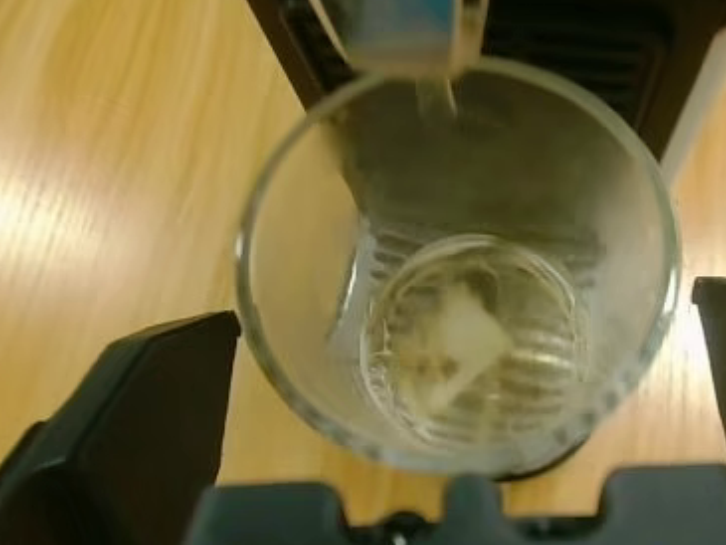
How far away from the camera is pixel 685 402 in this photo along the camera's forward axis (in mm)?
175

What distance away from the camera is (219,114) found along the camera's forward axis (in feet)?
0.856

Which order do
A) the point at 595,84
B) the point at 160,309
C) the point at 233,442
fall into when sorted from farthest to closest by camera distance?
1. the point at 160,309
2. the point at 233,442
3. the point at 595,84

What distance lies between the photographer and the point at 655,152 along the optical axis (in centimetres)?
12.8

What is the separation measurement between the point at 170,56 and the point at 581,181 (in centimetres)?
22.0

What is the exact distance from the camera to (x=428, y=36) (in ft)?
0.225

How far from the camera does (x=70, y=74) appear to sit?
286mm

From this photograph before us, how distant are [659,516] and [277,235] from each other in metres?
0.078

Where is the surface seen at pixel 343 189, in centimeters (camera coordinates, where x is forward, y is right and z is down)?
(12.0, -0.4, -1.6)

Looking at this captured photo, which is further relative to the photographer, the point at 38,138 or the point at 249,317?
the point at 38,138

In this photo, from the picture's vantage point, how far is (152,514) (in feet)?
0.285

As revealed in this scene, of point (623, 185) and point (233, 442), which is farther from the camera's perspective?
point (233, 442)

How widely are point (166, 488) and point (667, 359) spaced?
0.159 metres

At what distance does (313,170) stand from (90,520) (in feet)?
0.216

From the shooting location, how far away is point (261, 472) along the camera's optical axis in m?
0.199

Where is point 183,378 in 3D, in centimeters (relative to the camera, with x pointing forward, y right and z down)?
(10.3, -2.9, 1.8)

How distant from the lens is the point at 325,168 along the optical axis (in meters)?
0.114

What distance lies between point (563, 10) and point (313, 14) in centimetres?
4.5

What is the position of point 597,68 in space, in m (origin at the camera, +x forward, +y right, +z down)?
(0.110, 0.043, -0.038)

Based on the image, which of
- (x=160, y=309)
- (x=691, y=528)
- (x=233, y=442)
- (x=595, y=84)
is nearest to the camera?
(x=691, y=528)

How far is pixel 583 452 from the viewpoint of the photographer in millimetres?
176

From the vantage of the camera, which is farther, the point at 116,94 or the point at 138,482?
the point at 116,94

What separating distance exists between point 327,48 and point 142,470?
84mm
